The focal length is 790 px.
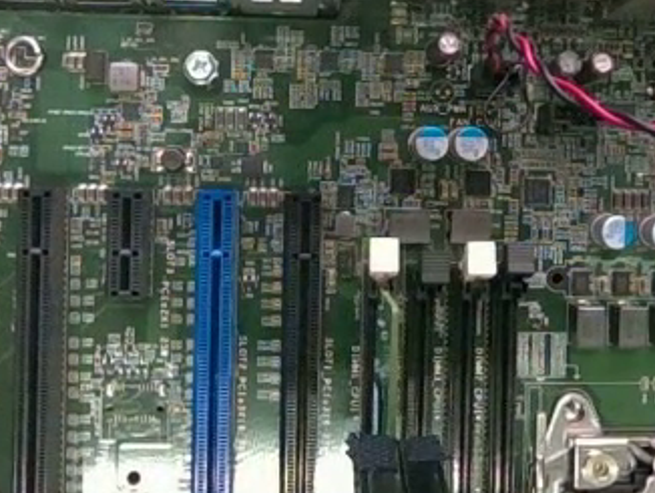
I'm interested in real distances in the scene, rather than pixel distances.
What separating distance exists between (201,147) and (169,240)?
0.078 feet

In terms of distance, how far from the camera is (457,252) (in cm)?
19.1

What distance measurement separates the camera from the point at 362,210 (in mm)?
194

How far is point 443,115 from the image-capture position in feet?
0.63

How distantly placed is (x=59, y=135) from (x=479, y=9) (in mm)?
107

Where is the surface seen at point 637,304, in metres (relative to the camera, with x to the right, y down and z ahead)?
(0.078, 0.014, 0.197)

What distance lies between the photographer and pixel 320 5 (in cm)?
17.9

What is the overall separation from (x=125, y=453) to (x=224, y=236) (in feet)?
0.19

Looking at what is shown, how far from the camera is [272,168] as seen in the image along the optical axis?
0.634ft

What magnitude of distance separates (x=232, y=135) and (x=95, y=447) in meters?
0.08

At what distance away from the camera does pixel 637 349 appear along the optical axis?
0.20 m

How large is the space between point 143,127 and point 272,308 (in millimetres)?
54

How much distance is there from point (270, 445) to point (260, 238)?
50 mm

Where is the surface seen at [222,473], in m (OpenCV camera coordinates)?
(-0.025, 0.053, 0.195)

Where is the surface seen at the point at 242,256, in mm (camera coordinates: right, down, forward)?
(-21, 2, 195)

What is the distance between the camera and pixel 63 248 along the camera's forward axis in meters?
0.19

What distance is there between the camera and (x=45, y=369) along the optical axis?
0.631 feet

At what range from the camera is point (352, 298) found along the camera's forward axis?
19.6cm
